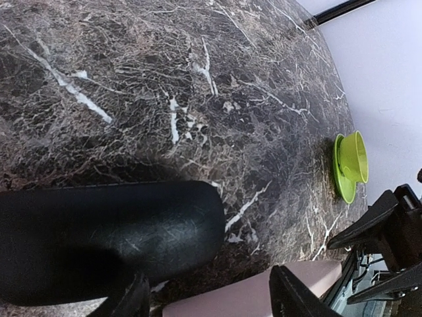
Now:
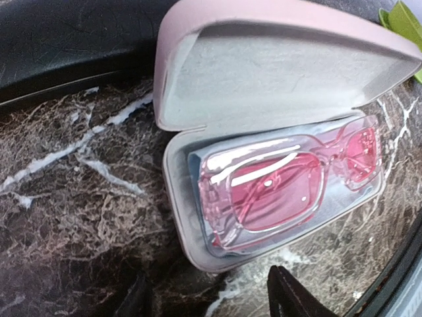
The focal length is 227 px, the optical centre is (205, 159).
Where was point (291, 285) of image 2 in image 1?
on the gripper
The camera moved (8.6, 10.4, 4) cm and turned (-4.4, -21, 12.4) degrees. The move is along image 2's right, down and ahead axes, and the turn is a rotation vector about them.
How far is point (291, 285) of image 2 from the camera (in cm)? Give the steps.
Same point in image 1: it moves with the camera, so can't triangulate
Depth: about 7.0 cm
